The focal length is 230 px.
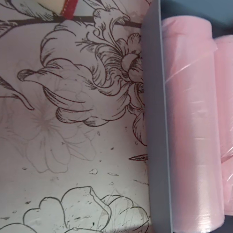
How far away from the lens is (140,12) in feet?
0.620

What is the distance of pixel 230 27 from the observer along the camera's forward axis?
0.203 m

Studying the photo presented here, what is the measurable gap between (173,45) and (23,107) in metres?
0.094

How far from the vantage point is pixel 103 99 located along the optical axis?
0.564 feet

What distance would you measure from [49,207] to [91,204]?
0.024 m

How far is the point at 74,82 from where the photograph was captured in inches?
6.59

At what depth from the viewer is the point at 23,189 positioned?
15.1 centimetres

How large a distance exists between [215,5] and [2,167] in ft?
0.580

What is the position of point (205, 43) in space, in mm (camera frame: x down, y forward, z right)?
(-44, 147, 57)

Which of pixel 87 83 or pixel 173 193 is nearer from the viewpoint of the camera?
pixel 173 193

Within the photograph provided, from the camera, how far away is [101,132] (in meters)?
0.169

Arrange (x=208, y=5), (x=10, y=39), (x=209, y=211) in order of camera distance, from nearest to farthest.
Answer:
(x=209, y=211) → (x=10, y=39) → (x=208, y=5)

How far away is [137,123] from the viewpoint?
0.178 meters

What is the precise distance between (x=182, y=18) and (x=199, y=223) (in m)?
0.119

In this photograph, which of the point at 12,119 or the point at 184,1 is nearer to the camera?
the point at 12,119

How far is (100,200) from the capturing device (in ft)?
0.535

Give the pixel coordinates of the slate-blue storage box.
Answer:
(156,116)

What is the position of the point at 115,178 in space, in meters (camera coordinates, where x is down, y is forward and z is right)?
(0.041, 0.168, 0.000)
